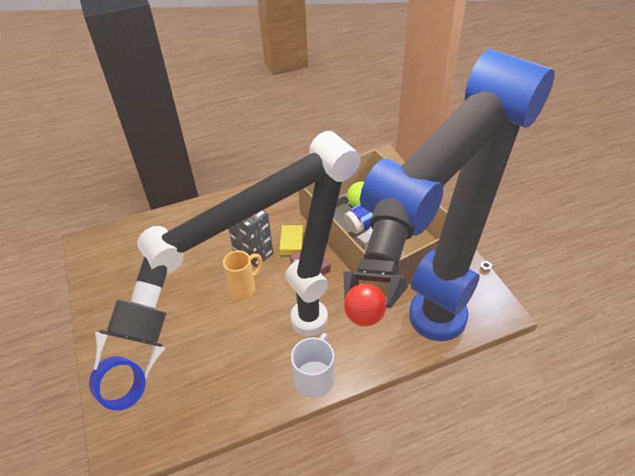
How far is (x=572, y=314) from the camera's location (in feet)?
7.557

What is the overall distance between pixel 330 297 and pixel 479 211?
1.536 ft

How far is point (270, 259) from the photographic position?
1496 millimetres

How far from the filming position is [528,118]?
0.954 meters

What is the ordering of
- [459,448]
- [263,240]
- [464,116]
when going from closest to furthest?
[464,116], [263,240], [459,448]

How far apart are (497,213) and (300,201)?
1483 mm

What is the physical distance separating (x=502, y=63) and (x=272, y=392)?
809 mm

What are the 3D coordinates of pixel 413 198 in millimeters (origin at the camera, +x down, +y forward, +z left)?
(-67, 952, -165)

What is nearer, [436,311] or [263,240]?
[436,311]

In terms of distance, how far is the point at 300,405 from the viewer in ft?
3.946

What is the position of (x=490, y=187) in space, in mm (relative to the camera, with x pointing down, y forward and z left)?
(-95, 1056, -329)

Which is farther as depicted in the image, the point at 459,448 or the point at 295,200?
the point at 459,448

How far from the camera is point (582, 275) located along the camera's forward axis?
8.011 ft

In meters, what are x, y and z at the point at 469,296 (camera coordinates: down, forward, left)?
(0.130, 1.245, -0.339)

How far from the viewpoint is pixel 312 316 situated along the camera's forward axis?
4.251 feet

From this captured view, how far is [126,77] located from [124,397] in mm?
1549

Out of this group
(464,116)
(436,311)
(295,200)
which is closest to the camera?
(464,116)

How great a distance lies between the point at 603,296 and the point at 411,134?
44.52 inches

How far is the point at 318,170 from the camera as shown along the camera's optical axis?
1025 mm

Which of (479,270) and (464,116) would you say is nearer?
(464,116)

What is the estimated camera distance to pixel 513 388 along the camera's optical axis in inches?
82.10

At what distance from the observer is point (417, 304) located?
133.4 centimetres

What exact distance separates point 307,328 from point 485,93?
65.4cm
